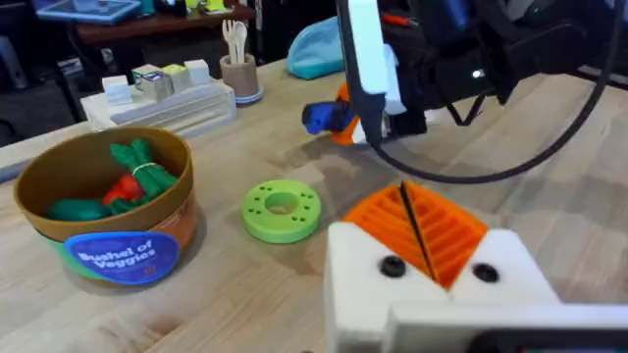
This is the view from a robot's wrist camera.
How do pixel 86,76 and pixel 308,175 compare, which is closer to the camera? Pixel 308,175 sits closer.
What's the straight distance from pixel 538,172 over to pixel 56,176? roughly 22.6 in
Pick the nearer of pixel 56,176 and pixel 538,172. Pixel 56,176 is closer.
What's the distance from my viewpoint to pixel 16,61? Roughly 98.0 in.
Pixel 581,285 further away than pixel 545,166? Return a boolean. false
